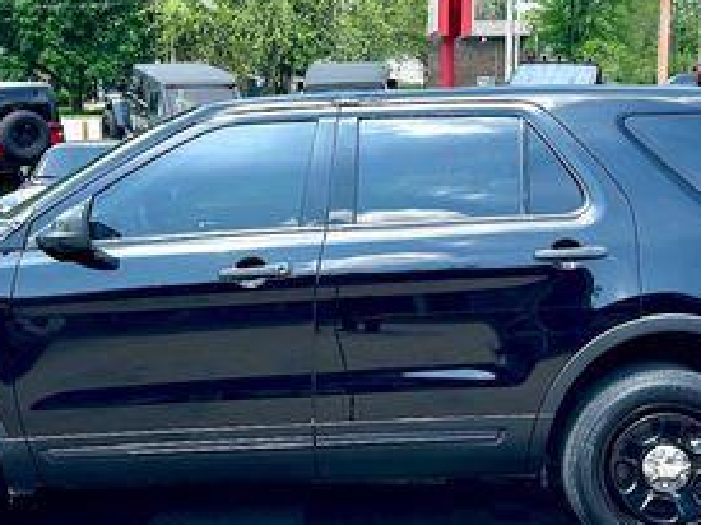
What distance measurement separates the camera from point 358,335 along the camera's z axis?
12.8 ft

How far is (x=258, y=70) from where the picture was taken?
137 ft

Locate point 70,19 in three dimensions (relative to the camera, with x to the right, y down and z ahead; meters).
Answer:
(-11.93, -10.35, 44.62)

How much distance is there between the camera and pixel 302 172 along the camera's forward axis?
4.03 m

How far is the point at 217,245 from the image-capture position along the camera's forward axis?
3916mm

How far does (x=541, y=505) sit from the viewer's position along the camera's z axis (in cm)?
472

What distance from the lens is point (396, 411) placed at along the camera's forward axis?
156 inches

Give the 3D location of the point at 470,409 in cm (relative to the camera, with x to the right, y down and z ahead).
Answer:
(44, 54, 398)

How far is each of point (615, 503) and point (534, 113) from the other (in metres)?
1.50

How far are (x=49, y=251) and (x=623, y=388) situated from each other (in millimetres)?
2156

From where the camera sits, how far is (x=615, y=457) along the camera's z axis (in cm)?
405

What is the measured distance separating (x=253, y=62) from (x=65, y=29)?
30.3 feet

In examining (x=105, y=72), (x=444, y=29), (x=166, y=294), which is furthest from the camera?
(x=105, y=72)

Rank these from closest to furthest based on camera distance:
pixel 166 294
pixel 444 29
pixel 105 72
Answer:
pixel 166 294
pixel 444 29
pixel 105 72

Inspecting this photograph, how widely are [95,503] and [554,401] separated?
6.97 ft

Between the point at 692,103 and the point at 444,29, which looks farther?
the point at 444,29

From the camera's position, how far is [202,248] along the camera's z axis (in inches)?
154

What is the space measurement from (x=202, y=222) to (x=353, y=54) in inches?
1528

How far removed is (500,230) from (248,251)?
3.06 feet

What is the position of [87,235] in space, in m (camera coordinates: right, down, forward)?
(-0.95, -0.10, 3.83)

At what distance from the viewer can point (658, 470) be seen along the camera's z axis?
159 inches

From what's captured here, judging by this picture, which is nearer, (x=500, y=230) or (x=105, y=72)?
(x=500, y=230)
